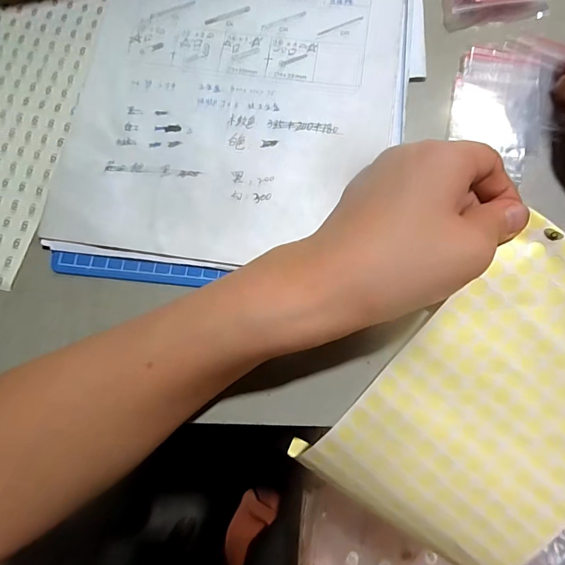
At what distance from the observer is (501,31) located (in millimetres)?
252

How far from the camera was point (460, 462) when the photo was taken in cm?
22.0

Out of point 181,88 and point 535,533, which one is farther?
point 181,88

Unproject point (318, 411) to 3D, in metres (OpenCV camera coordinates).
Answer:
(0.022, 0.072, 0.233)

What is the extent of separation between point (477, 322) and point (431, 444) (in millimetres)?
71

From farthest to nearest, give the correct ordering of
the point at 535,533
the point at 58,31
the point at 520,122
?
1. the point at 58,31
2. the point at 520,122
3. the point at 535,533

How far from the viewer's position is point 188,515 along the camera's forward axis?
1.00 m

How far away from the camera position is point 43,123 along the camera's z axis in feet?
0.88

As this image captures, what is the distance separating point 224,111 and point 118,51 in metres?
0.09

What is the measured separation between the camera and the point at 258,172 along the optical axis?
9.78 inches

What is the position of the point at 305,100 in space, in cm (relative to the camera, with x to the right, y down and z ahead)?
(1.6, -12.4, 25.1)

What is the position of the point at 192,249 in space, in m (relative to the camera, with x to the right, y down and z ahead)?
(-0.055, -0.022, 0.244)

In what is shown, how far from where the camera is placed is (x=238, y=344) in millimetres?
168

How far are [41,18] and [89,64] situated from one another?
5.9cm

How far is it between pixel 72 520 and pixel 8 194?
0.94 m

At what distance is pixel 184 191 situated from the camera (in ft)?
0.82

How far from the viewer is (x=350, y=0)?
25.5 cm

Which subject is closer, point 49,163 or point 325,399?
point 325,399

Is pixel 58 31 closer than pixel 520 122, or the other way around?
pixel 520 122

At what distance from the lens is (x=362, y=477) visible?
0.773 ft

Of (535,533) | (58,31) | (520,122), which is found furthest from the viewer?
(58,31)

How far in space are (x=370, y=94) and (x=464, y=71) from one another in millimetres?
71

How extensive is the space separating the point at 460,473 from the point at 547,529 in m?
0.05
